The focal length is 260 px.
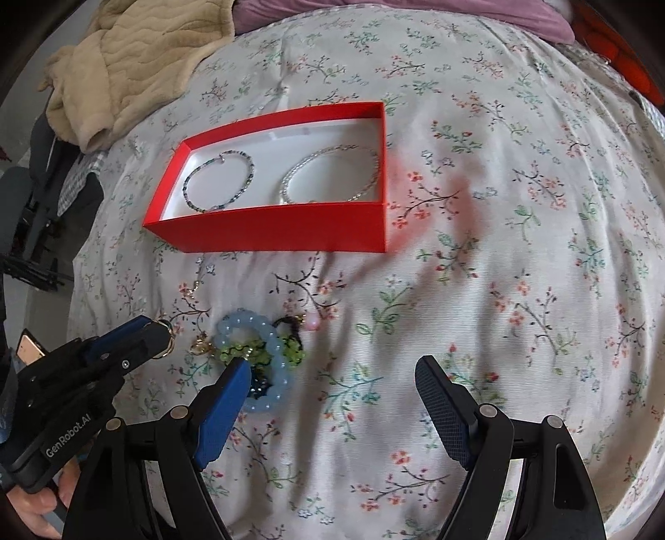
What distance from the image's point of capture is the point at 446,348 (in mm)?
144

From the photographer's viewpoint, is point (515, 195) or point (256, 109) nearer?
point (515, 195)

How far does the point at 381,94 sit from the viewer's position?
0.205 metres

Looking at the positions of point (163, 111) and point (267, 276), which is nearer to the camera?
point (267, 276)

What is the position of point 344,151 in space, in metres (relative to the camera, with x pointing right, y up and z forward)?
(0.007, 0.094, 0.152)

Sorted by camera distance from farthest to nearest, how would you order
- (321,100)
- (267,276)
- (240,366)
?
(321,100)
(267,276)
(240,366)

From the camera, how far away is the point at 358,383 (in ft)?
0.493

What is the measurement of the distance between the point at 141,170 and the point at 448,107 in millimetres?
457

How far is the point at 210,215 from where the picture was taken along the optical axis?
14.0cm

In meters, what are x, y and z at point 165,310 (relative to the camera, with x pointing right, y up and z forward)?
(-0.149, -0.016, 0.192)

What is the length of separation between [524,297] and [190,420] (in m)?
0.189

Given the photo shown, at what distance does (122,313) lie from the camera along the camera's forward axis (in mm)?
212

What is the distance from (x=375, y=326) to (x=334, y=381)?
0.140 ft

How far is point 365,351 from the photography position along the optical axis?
155 mm

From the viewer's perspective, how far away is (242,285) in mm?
187

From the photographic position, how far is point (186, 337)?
0.608 feet

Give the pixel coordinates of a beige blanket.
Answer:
[137, 57]
